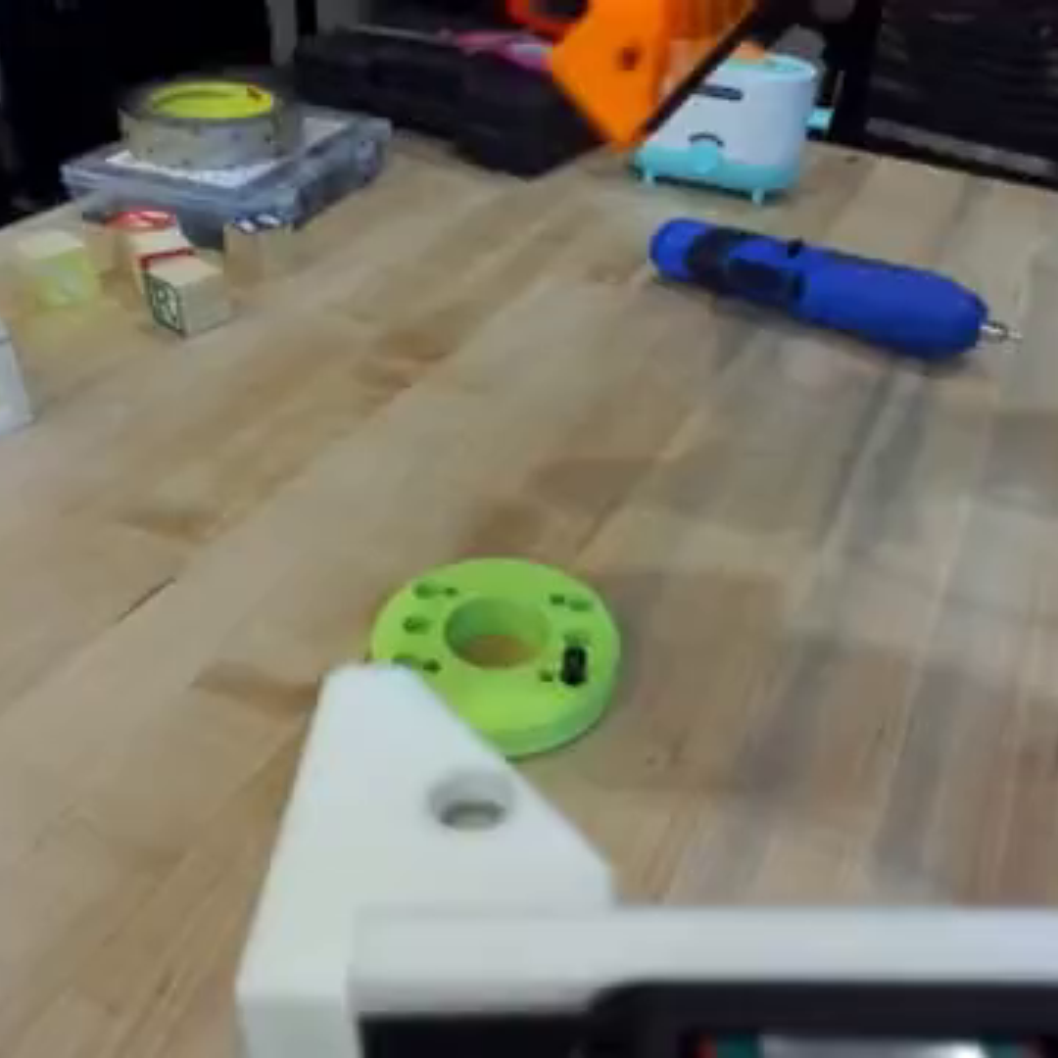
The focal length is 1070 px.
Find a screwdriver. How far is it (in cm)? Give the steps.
Location: (815, 286)
Endpoints: (651, 246), (1013, 337)
Size in the image = sqrt((1013 - 651)^2 + (337 - 246)^2) = 373 px
Actual size: about 22.8 cm
Depth = focal length * actual size / size in the image = 1070 * 22.8 / 373 = 65.4 cm
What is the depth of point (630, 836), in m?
0.341
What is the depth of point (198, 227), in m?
0.653
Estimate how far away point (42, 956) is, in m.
0.293
